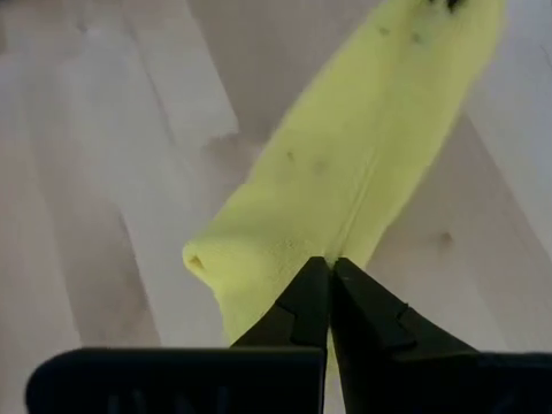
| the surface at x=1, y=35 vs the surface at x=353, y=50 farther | The surface at x=1, y=35. |
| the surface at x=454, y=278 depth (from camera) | 213 mm. |
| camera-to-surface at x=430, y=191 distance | 228 mm. |
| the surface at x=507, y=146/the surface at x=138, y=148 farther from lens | The surface at x=138, y=148. |
